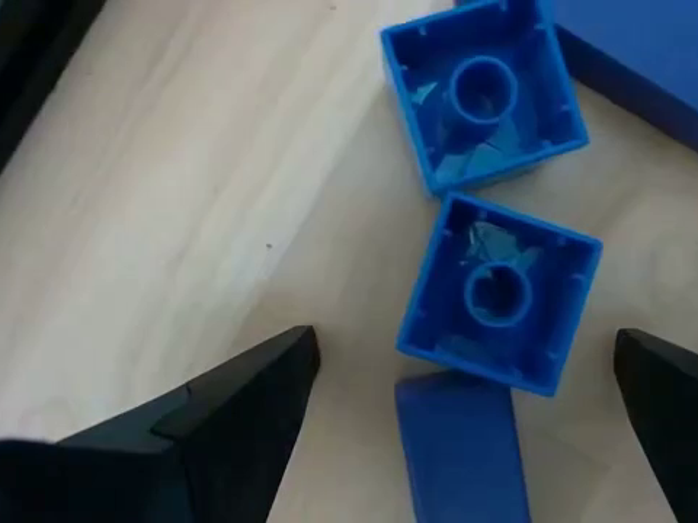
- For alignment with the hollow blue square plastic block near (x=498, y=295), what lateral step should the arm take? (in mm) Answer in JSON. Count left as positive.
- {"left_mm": -6}
